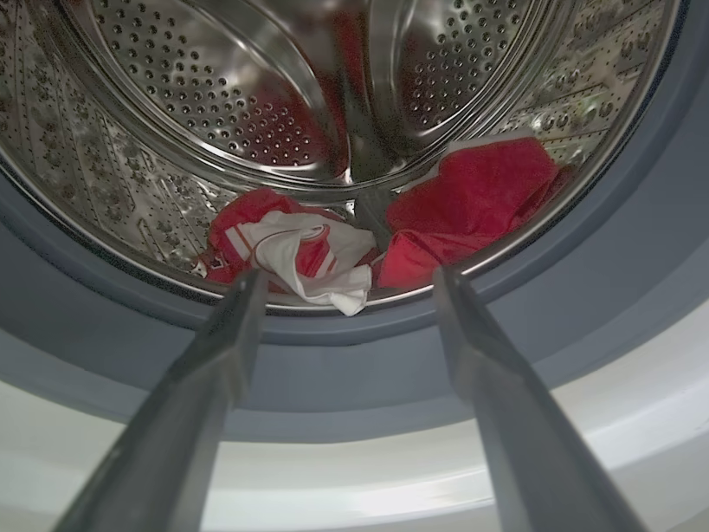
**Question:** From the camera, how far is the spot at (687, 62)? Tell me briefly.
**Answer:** Approximately 15.9 centimeters.

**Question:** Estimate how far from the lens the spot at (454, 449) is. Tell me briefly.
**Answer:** The camera is 26.7 centimeters from the spot at (454, 449).

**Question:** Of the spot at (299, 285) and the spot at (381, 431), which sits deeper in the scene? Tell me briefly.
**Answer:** I'd go with the spot at (299, 285).

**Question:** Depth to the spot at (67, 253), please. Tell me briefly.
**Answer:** Close to 22.0 centimeters.

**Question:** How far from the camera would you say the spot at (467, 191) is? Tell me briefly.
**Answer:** About 37.7 centimeters from the camera.

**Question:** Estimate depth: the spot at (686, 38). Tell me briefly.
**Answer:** That's 15.7 centimeters.

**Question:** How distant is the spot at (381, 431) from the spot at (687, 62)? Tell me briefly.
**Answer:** I get 21.9 centimeters.

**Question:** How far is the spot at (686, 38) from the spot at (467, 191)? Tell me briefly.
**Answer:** Close to 22.3 centimeters.

